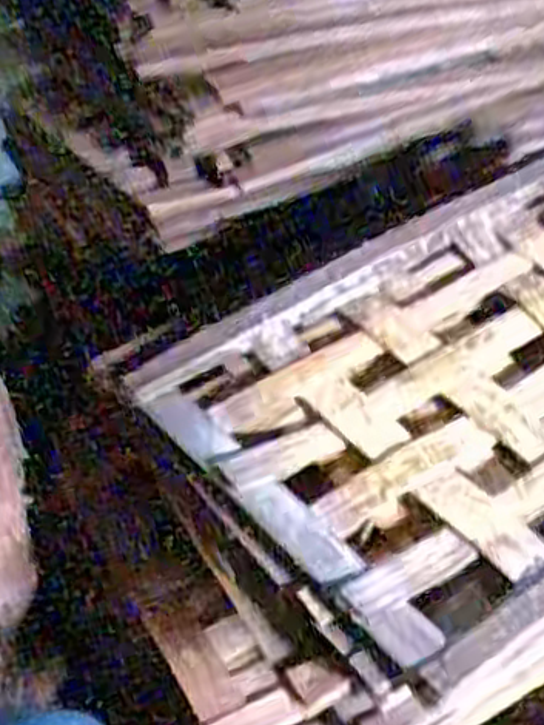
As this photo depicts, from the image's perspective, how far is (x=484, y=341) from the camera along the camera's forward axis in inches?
30.30

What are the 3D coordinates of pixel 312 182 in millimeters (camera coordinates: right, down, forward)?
(41, -180, 1034)

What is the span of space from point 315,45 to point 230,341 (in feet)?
1.02

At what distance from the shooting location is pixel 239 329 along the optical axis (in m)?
0.78

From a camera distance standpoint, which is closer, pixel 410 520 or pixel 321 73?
pixel 410 520

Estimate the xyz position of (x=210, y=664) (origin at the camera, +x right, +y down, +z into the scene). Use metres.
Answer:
(-0.043, 0.214, 0.741)

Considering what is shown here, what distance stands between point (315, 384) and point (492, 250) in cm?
22.5

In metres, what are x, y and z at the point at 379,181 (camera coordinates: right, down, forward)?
(0.115, -0.191, 1.083)

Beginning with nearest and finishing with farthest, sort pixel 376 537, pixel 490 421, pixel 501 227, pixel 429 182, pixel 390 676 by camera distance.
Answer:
pixel 390 676, pixel 376 537, pixel 490 421, pixel 501 227, pixel 429 182

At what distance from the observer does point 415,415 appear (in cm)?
72.5

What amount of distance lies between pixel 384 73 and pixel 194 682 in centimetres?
58.6

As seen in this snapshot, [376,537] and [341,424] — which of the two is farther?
[341,424]

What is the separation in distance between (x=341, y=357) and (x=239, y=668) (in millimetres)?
235

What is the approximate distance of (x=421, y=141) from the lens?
1077 millimetres

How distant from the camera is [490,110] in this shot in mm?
1109

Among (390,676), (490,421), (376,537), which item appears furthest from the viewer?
(490,421)

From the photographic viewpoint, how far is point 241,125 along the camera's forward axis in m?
0.94

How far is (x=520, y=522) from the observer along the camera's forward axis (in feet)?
2.10

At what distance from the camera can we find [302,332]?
0.79 metres

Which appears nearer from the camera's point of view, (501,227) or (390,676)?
(390,676)

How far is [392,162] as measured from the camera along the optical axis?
3.536 ft

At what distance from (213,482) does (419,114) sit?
533 mm

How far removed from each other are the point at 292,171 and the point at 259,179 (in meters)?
0.04
